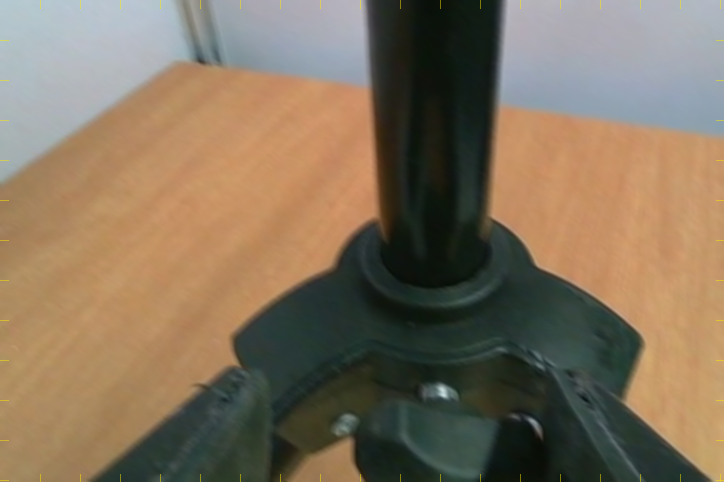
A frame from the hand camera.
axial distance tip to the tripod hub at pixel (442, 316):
1.5 centimeters.
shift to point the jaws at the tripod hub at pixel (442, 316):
Right: 0.6 centimeters, up: 0.5 centimeters.
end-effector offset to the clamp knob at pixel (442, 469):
Right: 0.5 centimeters, down: 0.2 centimeters, back: 1.0 centimeters.
